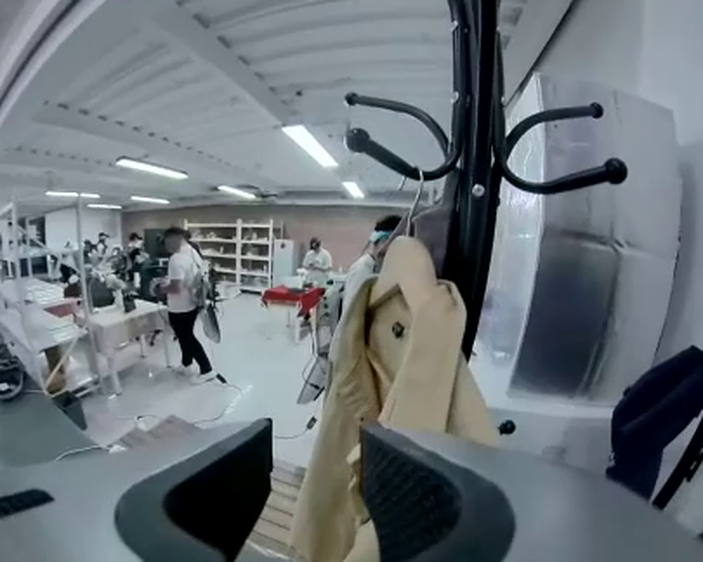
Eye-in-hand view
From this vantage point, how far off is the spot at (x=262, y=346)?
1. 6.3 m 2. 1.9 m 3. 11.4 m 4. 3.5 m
4
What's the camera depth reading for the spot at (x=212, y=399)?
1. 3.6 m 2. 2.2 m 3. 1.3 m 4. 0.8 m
2
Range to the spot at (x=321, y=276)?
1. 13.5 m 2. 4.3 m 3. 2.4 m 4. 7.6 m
2
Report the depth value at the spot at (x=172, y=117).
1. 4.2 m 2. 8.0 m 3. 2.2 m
3
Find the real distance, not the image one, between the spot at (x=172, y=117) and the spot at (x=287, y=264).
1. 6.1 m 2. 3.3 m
2
